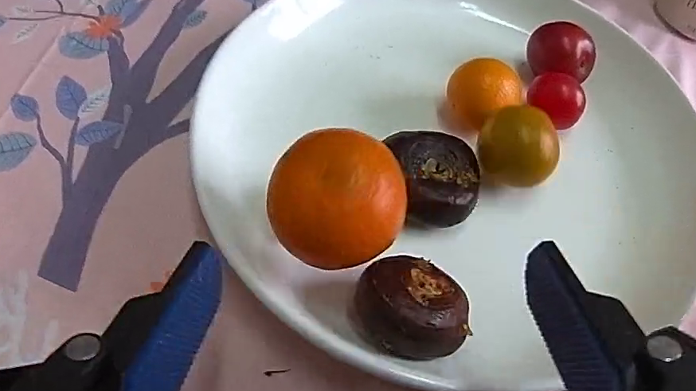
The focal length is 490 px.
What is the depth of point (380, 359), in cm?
13.8
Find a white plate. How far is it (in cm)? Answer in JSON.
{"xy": [364, 47], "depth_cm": 27.7}
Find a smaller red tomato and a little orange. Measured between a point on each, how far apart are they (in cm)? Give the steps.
Smaller red tomato: at (559, 94), depth ≈ 23.6 cm
Little orange: at (338, 188), depth ≈ 15.9 cm
Difference in the image plane ≈ 11.2 cm
Depth difference = 23.6 − 15.9 = 7.7 cm
Distance = √(difference in the image plane² + depth difference²) = √(11.2² + 7.7²) = 13.6 cm
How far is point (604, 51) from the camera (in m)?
0.275
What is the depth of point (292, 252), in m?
0.164
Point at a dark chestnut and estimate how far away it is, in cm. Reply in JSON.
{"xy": [412, 310], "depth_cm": 14.8}
